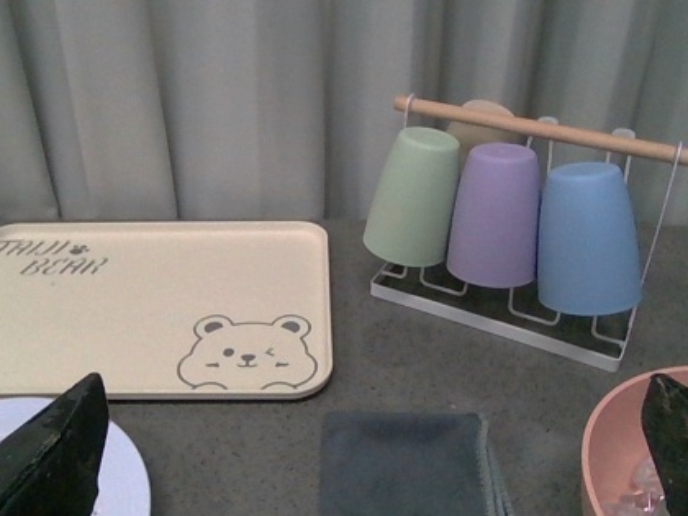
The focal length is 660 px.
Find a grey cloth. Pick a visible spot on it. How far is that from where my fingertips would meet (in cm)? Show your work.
Where the fingertips would meet: at (359, 390), depth ≈ 10.0 cm
Grey cloth: at (415, 493), depth ≈ 43.0 cm
Ahead = object depth - fingertip depth = 43.0 - 10.0 = 33.0 cm
Right of the fingertips ≈ 6.3 cm
Down from the fingertips ≈ 14.3 cm
Total distance = √(ahead² + right² + down²) = √(33.0² + 6.3² + 14.3²) = 36.5 cm
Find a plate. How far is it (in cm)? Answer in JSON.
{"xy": [118, 497], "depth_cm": 40.3}
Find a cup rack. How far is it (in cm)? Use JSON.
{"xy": [498, 318], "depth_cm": 59.6}
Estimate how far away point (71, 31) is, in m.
0.65
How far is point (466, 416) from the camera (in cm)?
48.6
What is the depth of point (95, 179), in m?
0.75
